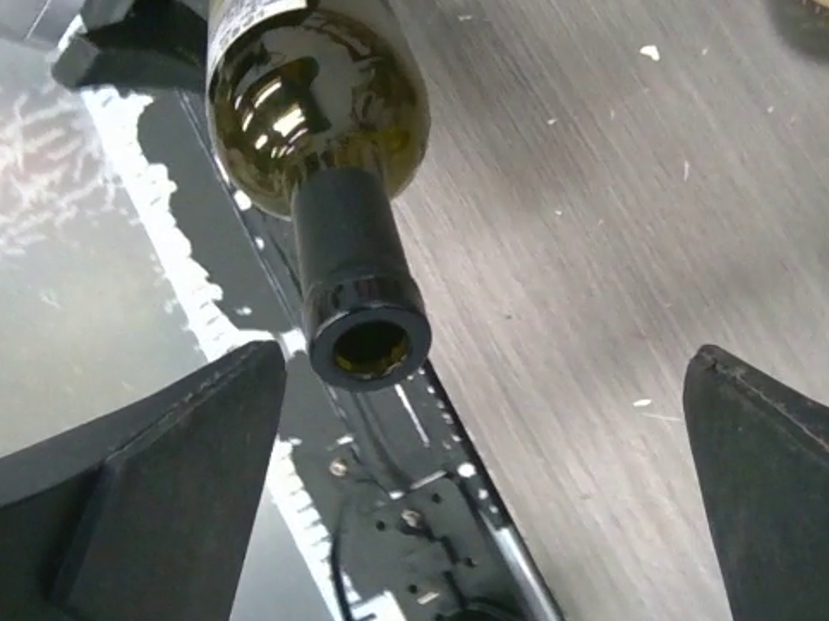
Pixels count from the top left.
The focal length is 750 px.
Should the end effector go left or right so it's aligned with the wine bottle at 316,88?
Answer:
Left.
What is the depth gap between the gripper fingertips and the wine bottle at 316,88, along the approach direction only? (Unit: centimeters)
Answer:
10.5 cm.
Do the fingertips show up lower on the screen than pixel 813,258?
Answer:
Yes.
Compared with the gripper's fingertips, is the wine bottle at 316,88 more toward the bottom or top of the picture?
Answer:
Top.
